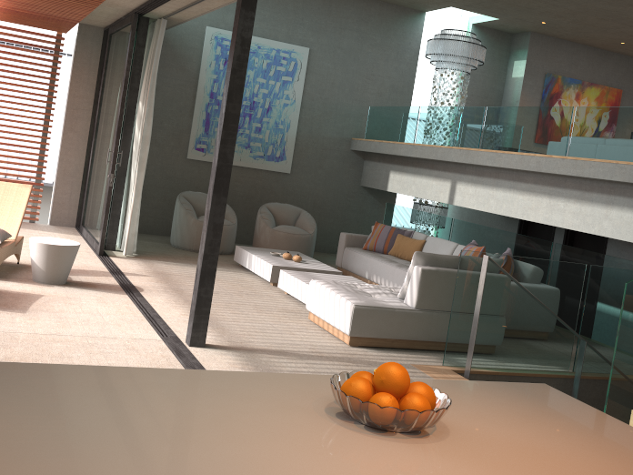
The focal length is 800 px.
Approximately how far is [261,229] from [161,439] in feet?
32.6

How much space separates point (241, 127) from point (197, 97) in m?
0.84

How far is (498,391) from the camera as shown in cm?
259

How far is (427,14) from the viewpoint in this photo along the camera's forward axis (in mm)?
13712

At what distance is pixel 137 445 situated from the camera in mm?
1689

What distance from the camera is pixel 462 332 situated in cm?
680

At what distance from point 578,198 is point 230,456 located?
7.67 metres

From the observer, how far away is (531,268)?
6986mm

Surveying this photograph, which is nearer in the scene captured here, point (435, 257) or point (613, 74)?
point (435, 257)

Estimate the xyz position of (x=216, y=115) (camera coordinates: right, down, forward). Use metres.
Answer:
(-1.55, -1.90, 12.39)

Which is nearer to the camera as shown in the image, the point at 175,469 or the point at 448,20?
the point at 175,469

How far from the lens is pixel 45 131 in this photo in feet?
37.9

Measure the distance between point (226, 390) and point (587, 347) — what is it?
5.89 meters

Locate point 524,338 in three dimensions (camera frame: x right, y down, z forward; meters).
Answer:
(1.81, 0.88, 7.06)

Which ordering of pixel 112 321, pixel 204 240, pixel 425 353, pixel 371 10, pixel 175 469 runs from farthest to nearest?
pixel 371 10
pixel 425 353
pixel 112 321
pixel 204 240
pixel 175 469

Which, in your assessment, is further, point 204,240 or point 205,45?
point 205,45

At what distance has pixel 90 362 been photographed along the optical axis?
5369 millimetres

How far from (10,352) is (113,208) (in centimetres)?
489

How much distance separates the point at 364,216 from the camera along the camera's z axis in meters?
13.7

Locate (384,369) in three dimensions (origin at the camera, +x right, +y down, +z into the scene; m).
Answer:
(0.17, 0.33, 2.05)

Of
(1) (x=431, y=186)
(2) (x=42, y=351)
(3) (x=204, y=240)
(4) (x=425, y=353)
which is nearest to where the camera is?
(2) (x=42, y=351)

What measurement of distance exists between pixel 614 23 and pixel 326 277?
6.67 metres

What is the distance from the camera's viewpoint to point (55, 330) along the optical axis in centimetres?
602
